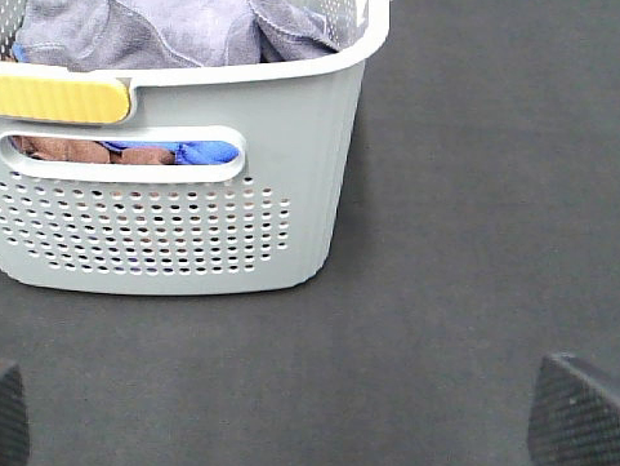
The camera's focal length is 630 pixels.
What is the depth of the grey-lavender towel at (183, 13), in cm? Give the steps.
Physical size ≈ 23.8 cm
Opposite edges: (23, 13), (317, 13)
Apparent size = 317 - 23 = 294 px
Depth = focal length · physical size / apparent size = 630 · 23.8 / 294 = 51.0 cm
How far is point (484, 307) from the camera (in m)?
0.434
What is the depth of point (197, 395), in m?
0.387
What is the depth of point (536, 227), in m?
0.480
